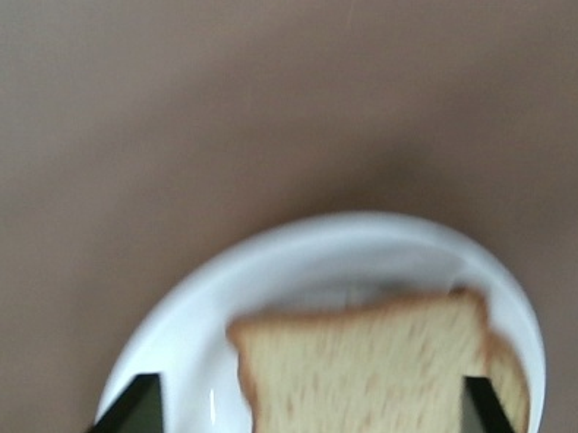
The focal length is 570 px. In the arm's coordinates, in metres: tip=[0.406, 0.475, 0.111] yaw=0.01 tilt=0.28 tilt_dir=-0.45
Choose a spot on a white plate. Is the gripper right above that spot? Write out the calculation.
White plate: pixel (327, 261)
Spot straight below the gripper: (276, 277)
Offset right in the image ≈ 0.023 m
Offset up in the image ≈ 0.006 m
Image right, in the arm's axes = (cos(yaw), sin(yaw)) = (cos(0.01), sin(0.01)) = (1.000, 0.010)
Image up, in the arm's axes = (-sin(yaw), cos(yaw)) = (-0.010, 1.000)
Move = offset right · image right + offset up · image up = 0.023 · (1.000, 0.010) + 0.006 · (-0.010, 1.000) = (0.023, 0.006) m
Goal = tip + move = (0.406, 0.475) + (0.023, 0.006) = (0.429, 0.481) m
Length of the move = √(0.023² + 0.006²) = 0.024 m
Lined up (within 0.02 m)? 0.024 ≥ 0.02, so no
